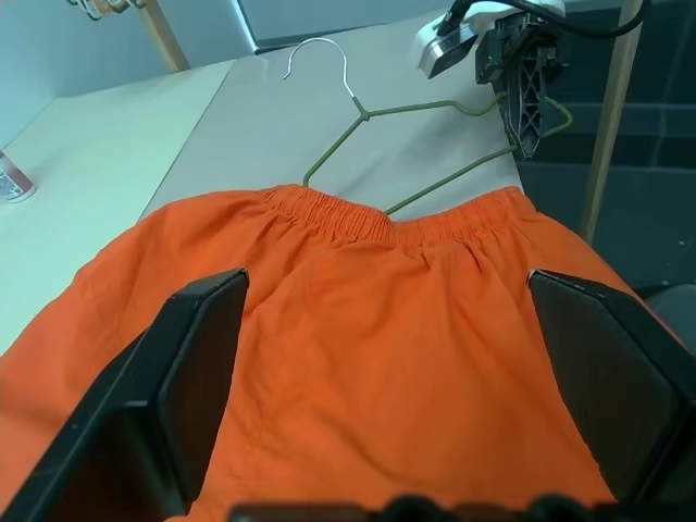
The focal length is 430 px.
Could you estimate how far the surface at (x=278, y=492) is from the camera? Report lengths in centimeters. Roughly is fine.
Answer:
21 centimeters
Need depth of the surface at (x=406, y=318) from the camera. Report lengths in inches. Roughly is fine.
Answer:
10 inches
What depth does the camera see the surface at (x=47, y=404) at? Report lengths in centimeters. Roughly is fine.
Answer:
26 centimeters
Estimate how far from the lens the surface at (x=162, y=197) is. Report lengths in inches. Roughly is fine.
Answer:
18 inches
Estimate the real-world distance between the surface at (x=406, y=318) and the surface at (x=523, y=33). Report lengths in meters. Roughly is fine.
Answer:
0.22 meters
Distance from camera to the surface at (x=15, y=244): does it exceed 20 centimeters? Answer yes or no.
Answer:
Yes
